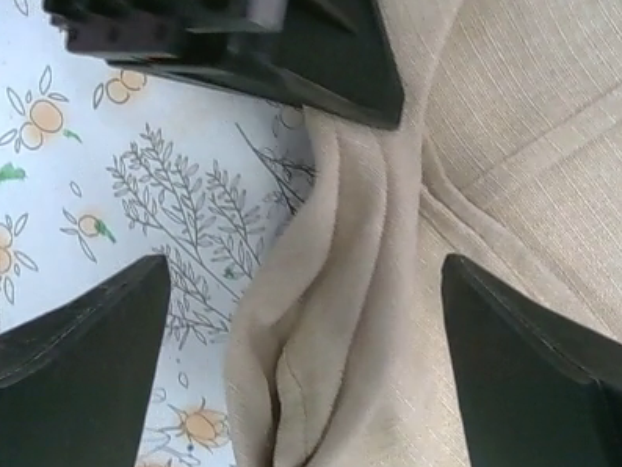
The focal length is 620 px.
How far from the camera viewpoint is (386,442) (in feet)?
0.746

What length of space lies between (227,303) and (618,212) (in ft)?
0.466

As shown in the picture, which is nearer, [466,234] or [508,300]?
[508,300]

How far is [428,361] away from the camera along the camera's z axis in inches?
8.91

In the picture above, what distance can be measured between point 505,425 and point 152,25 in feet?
0.326

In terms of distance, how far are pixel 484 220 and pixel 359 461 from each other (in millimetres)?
100

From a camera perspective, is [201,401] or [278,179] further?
[201,401]

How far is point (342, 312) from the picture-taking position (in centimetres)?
20.3

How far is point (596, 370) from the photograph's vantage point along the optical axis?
0.262ft

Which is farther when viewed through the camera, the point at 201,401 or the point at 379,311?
the point at 201,401

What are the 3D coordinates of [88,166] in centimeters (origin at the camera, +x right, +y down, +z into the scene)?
(-8.2, -2.5, 22.5)

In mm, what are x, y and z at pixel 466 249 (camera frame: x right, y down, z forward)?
(55, 6, 218)

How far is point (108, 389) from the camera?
10.7 cm

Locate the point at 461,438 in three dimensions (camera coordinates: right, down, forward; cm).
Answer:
(5.6, 7.5, 23.2)

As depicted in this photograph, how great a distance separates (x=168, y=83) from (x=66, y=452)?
0.150 metres

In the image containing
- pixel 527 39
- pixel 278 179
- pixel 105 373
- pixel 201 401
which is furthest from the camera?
pixel 201 401

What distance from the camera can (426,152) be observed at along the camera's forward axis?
0.690 feet

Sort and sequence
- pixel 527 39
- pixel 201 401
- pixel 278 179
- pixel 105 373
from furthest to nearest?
pixel 201 401 > pixel 278 179 > pixel 527 39 > pixel 105 373

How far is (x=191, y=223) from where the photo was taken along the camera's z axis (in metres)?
0.227

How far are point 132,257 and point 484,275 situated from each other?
0.147m

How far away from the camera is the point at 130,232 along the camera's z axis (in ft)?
0.755

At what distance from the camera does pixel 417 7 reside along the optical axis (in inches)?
7.27

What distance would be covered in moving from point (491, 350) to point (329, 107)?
81mm
